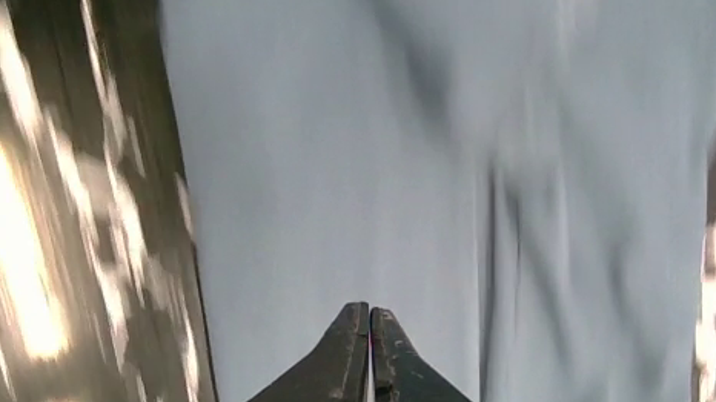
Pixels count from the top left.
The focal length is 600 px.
Could you work out how far sideways the hand needs to shift to line up with the cloth at pixel x=447, y=79 (inches)? Round it. 1 to the right
